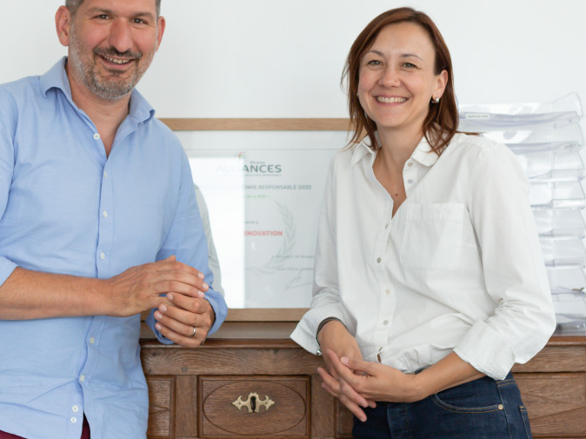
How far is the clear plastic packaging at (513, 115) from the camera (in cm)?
220.9
